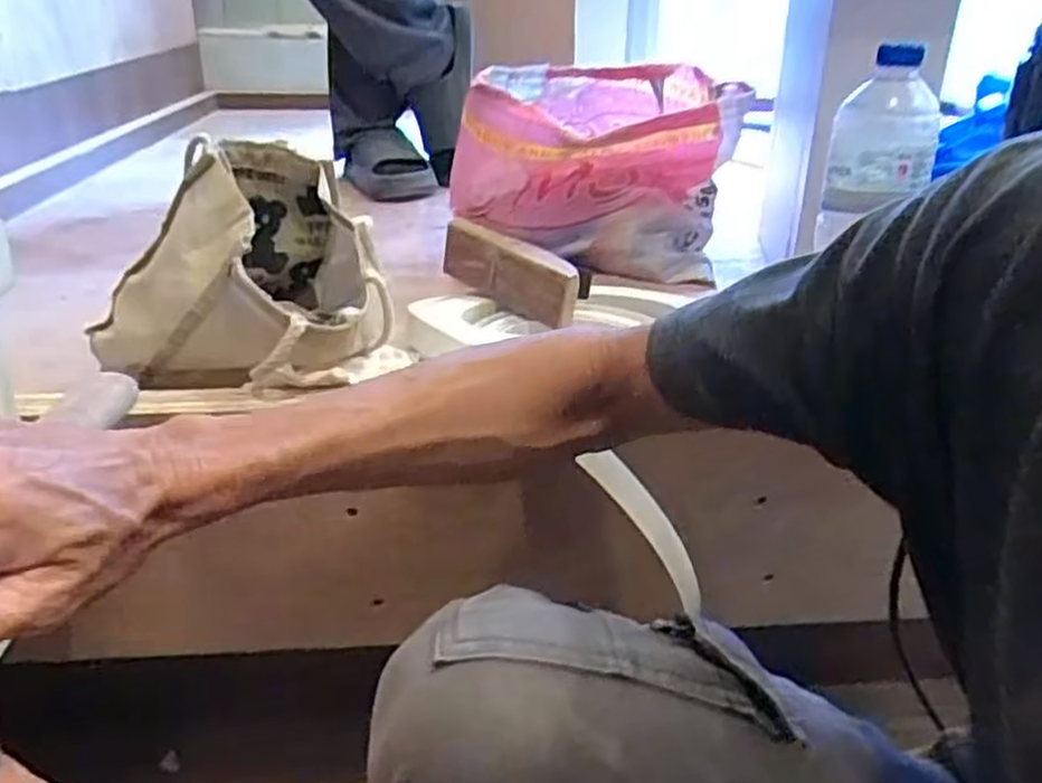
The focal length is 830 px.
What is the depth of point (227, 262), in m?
0.560
